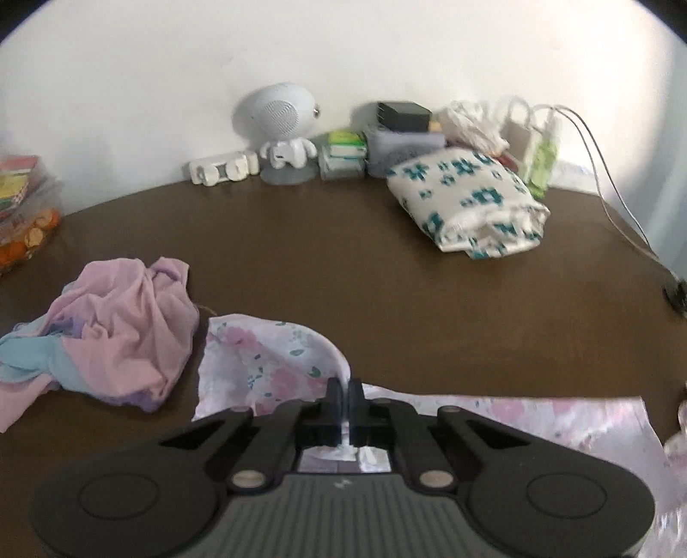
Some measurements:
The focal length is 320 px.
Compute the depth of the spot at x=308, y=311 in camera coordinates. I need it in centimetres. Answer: 25 centimetres
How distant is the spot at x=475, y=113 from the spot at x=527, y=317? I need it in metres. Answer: 0.33 metres
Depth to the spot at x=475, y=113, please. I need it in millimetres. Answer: 377 millimetres
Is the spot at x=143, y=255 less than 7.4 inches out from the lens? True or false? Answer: false
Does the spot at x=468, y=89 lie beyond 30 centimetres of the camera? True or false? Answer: true
